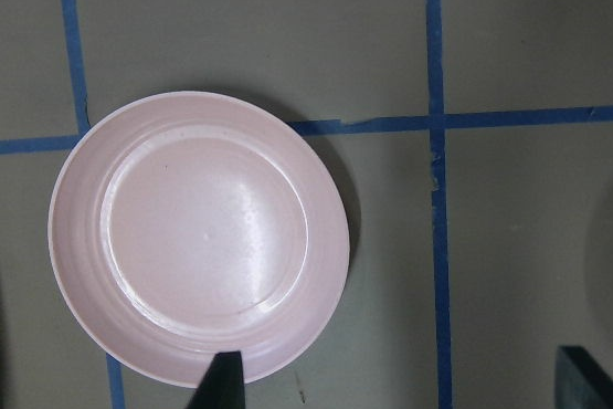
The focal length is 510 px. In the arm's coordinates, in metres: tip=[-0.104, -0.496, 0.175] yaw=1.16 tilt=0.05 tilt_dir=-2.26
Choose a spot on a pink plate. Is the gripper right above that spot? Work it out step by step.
Pink plate: pixel (200, 232)
Going straight down, the gripper lands at: (391, 231)
Offset right in the picture ≈ -0.134 m
Offset up in the picture ≈ 0.000 m
Picture right, in the arm's axes = (cos(yaw), sin(yaw)) = (cos(1.16), sin(1.16)) = (0.399, 0.917)
Picture up, in the arm's axes = (-sin(yaw), cos(yaw)) = (-0.917, 0.399)
Move = offset right × picture right + offset up × picture up = -0.134 × (0.399, 0.917) + 0.000 × (-0.917, 0.399) = (-0.053, -0.123) m
Target = tip + move = (-0.104, -0.496) + (-0.053, -0.123) = (-0.157, -0.619) m
Distance to move = √((-0.053)² + (-0.123)²) = 0.134 m
Lined up (within 0.02 m)? 0.134 ≥ 0.02, so no
